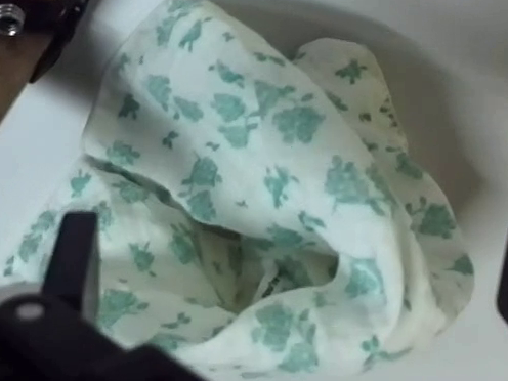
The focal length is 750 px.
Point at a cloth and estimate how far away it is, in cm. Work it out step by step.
Pixel: (285, 260)
Edge pixels: (90, 115), (460, 310)
Span in pixels = √((460 − 90)² + (310 − 115)²) = 418 px
Physical span ≈ 16.0 cm
Distance = focal length × physical span ÷ span in pixels = 750 × 16.0 ÷ 418 = 28.7 cm
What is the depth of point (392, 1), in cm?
29.9
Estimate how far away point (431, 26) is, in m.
0.303
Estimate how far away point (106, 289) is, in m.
0.276
